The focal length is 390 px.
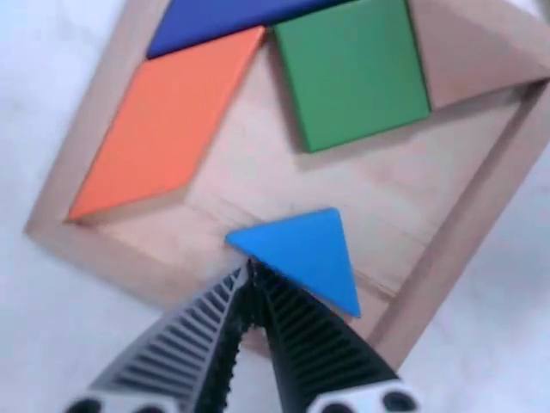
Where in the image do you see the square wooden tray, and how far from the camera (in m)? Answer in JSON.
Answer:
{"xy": [469, 201], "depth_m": 0.129}

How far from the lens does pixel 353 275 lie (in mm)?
134

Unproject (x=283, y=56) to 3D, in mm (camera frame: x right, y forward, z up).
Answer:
(2, 121, 47)

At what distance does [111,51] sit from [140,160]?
0.035 meters

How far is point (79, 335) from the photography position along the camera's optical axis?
13.7 cm

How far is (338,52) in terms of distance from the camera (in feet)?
0.395

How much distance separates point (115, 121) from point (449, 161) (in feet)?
0.361

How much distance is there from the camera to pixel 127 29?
122 millimetres

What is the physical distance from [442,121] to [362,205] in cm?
3.7

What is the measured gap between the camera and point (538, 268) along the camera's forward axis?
13.3 cm

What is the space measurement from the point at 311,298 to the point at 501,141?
0.266 ft

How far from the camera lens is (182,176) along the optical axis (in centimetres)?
12.8

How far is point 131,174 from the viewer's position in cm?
12.8

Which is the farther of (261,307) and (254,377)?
(254,377)

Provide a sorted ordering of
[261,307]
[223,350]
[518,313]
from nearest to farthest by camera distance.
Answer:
[223,350], [261,307], [518,313]

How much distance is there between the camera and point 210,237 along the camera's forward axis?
5.27 inches

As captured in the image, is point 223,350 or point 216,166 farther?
point 216,166

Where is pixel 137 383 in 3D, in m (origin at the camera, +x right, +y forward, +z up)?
(-0.028, 0.081, -0.036)
